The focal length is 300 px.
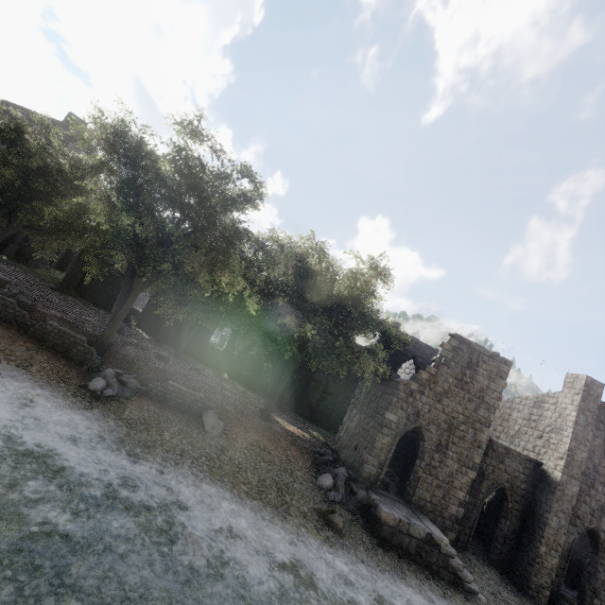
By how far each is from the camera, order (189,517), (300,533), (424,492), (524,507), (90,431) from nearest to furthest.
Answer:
(189,517) → (90,431) → (300,533) → (424,492) → (524,507)

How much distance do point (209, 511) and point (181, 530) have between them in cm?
126

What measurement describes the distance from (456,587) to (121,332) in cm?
2290

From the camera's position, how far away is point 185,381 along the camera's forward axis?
17.2 metres

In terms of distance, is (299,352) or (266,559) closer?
(266,559)

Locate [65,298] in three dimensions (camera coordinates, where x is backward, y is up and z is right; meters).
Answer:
(-21.89, 0.31, -17.14)

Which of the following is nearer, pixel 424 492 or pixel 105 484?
pixel 105 484

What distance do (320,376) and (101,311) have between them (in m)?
20.2

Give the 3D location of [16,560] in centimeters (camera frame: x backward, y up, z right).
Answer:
(-602, -512, -569)

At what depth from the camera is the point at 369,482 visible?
1595cm

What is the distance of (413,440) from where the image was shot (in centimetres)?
2089

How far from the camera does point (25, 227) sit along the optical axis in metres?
17.1

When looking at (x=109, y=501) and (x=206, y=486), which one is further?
(x=206, y=486)

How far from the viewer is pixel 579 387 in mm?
18578

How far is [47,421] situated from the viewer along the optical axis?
380 inches

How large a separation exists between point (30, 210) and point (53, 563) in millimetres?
17265

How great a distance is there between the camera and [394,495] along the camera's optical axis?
16.4 metres

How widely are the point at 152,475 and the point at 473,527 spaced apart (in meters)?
18.1

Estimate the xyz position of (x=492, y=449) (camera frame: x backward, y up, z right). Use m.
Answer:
(-18.28, -8.88, 11.45)

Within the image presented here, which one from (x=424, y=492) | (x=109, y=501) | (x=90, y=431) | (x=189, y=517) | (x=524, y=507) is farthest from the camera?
(x=524, y=507)

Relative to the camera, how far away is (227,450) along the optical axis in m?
13.2

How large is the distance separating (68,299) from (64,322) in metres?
8.30

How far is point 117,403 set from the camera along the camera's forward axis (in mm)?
12195
